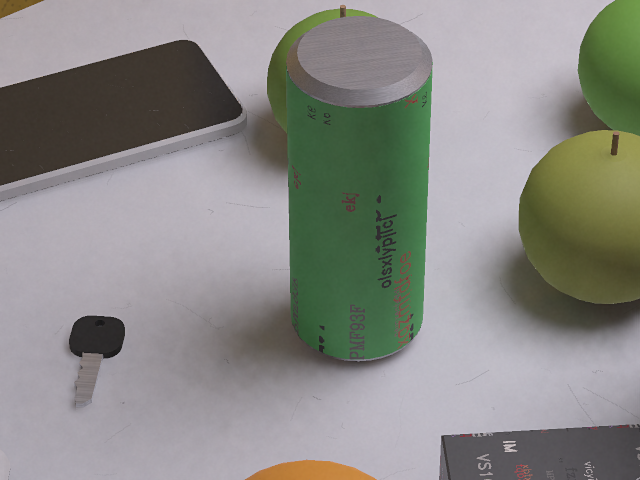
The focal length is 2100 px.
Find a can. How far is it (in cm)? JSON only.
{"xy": [358, 185], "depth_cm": 76.5}
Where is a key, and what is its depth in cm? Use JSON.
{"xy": [94, 351], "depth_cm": 83.0}
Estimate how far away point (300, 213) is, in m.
0.79
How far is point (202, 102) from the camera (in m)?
0.94
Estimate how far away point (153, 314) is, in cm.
85.1
